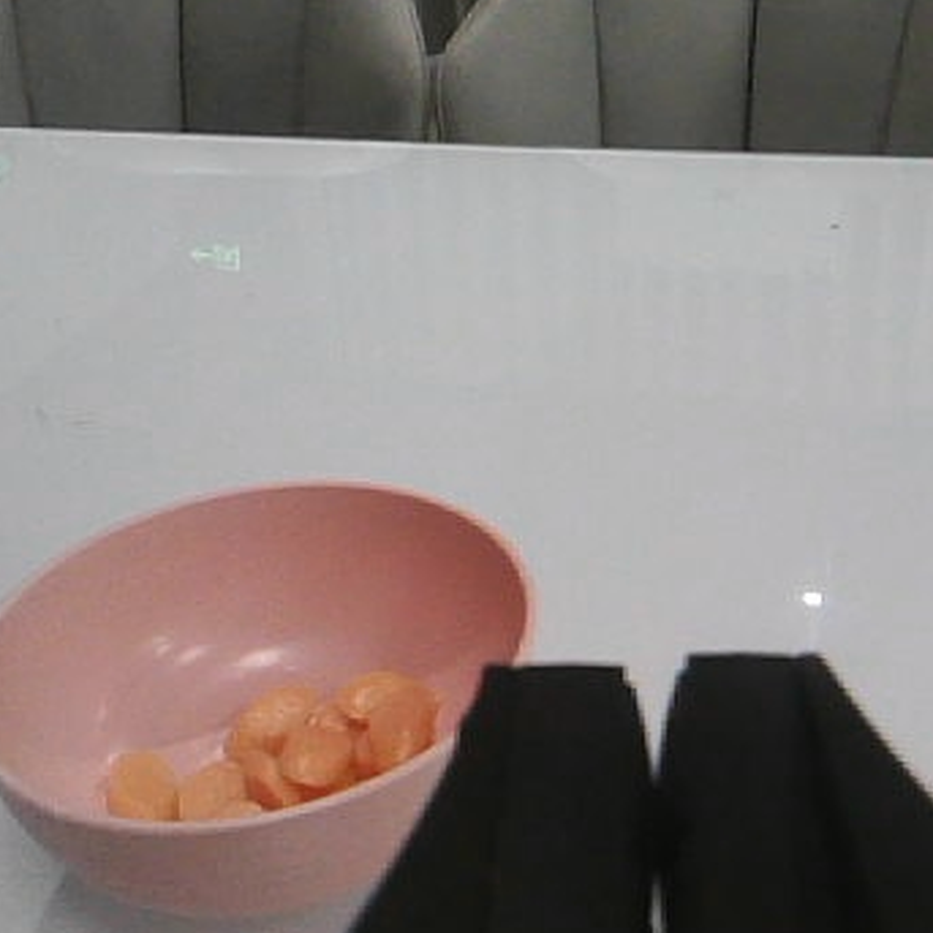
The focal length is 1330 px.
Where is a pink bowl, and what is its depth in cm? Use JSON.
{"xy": [210, 602], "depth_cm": 38.1}
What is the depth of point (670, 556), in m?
0.452
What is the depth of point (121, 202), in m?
0.778
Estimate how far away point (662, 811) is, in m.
0.100
